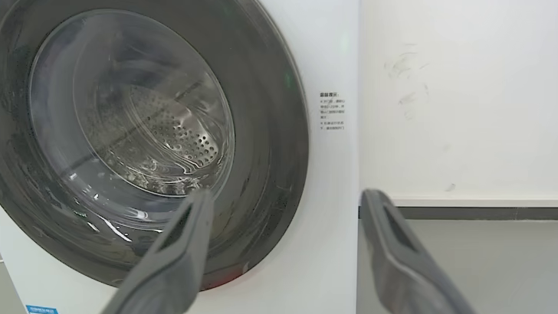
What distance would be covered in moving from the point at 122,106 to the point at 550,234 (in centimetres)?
111.0

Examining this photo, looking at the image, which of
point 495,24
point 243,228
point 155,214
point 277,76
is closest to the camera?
point 277,76

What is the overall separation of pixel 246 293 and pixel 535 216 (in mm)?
933

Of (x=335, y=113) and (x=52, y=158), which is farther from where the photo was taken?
(x=52, y=158)

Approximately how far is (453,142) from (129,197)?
84.4 cm

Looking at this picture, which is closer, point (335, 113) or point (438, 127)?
point (335, 113)

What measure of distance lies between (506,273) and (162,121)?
853mm

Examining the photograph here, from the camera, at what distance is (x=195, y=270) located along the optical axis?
9.1cm

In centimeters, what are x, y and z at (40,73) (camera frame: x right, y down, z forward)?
(-33.1, -11.6, 52.7)

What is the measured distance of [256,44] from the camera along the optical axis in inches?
15.95

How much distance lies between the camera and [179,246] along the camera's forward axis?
0.089 m

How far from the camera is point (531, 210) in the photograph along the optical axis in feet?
3.506

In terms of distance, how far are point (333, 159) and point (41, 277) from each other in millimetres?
551

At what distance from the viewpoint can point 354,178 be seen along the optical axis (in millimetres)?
484

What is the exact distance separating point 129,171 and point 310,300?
0.344 meters

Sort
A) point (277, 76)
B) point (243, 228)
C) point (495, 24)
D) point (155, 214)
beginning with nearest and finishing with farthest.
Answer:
point (277, 76), point (243, 228), point (155, 214), point (495, 24)

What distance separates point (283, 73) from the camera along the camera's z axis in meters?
0.408

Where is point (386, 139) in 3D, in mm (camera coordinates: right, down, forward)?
(299, -52, 1064)

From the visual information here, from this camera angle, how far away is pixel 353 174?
482 mm

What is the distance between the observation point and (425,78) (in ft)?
3.251

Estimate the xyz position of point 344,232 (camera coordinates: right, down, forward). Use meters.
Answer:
(0.089, 0.103, 0.515)

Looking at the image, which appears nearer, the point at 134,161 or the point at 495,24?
the point at 134,161

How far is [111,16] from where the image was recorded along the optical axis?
0.470 m
